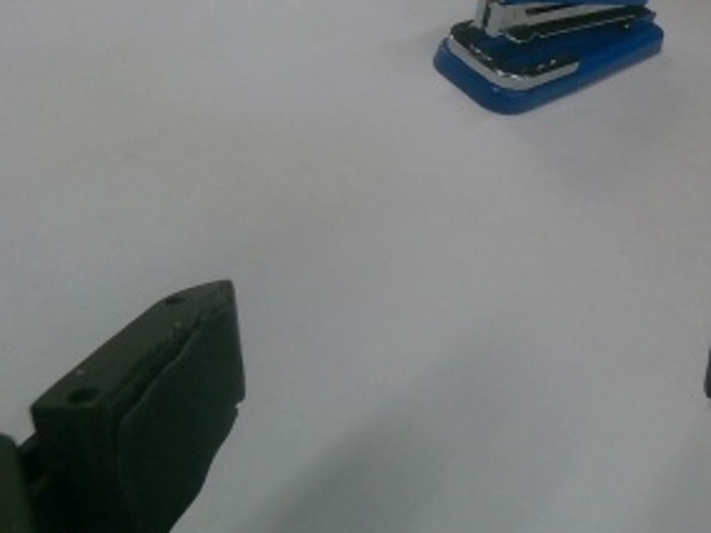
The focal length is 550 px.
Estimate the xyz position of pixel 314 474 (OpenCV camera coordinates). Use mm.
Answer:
(-10, 53, 140)

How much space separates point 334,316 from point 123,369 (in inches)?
4.05

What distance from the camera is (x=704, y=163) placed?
0.746 feet

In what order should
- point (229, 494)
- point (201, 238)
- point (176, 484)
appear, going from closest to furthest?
1. point (176, 484)
2. point (229, 494)
3. point (201, 238)

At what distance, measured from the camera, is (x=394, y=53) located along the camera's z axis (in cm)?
27.2

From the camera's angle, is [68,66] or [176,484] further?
[68,66]

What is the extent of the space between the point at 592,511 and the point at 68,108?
23.7cm

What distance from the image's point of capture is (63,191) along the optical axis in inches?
7.94

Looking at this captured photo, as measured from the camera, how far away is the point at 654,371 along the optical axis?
0.160 m

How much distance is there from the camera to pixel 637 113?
24.9 centimetres

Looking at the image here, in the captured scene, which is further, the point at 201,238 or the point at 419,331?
the point at 201,238

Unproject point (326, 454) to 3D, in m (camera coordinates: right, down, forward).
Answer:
(-0.007, 0.049, 0.143)

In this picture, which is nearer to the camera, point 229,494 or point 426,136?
point 229,494

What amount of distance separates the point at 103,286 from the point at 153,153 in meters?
0.063

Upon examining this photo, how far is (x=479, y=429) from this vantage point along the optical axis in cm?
14.8

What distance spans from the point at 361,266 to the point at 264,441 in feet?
0.215

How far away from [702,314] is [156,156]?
0.679ft

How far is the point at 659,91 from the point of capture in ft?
0.863

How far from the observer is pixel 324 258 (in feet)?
0.610

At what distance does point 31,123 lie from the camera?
0.736 feet

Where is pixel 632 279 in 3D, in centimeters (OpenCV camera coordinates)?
(9.9, 0.4, 18.4)

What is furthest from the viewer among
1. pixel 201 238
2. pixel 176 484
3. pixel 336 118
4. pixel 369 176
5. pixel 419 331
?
pixel 336 118

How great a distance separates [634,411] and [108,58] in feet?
0.840
